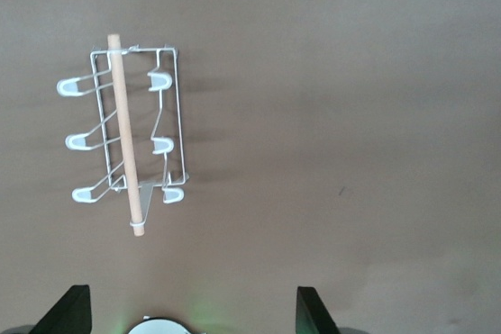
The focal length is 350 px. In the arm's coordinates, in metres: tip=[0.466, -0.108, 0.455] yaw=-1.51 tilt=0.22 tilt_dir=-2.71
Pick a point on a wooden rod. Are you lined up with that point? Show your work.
Wooden rod: at (119, 86)
Where the gripper would land: (187, 135)
Gap right in the picture ≈ -0.076 m
Gap up in the picture ≈ 0.092 m
Picture right, in the arm's axes = (cos(yaw), sin(yaw)) = (cos(-1.51), sin(-1.51)) = (0.061, -0.998)
Picture up, in the arm's axes = (-sin(yaw), cos(yaw)) = (0.998, 0.061)
Move = gap right × picture right + gap up × picture up = -0.076 × (0.061, -0.998) + 0.092 × (0.998, 0.061) = (0.087, 0.081) m
New position = tip + move = (0.466, -0.108) + (0.087, 0.081) = (0.553, -0.027) m
Distance to move = √(0.087² + 0.081²) = 0.119 m
Lined up (within 0.02 m)? 0.119 ≥ 0.02, so no
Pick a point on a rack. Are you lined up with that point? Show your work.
Rack: at (71, 88)
Where the gripper would land: (187, 135)
Gap right in the picture ≈ -0.137 m
Gap up in the picture ≈ 0.090 m
Picture right, in the arm's axes = (cos(yaw), sin(yaw)) = (cos(-1.51), sin(-1.51)) = (0.061, -0.998)
Picture up, in the arm's axes = (-sin(yaw), cos(yaw)) = (0.998, 0.061)
Move = gap right × picture right + gap up × picture up = -0.137 × (0.061, -0.998) + 0.090 × (0.998, 0.061) = (0.081, 0.142) m
New position = tip + move = (0.466, -0.108) + (0.081, 0.142) = (0.547, 0.034) m
Distance to move = √(0.081² + 0.142²) = 0.163 m
Lined up (within 0.02 m)? 0.163 ≥ 0.02, so no
